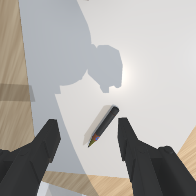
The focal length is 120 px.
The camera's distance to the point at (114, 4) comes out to twelve centimetres.
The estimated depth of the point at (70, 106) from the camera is seventeen centimetres.
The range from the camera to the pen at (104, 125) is seventeen centimetres.
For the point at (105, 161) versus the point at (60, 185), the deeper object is the point at (60, 185).
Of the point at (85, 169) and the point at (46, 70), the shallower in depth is the point at (46, 70).
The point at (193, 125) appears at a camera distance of nineteen centimetres.
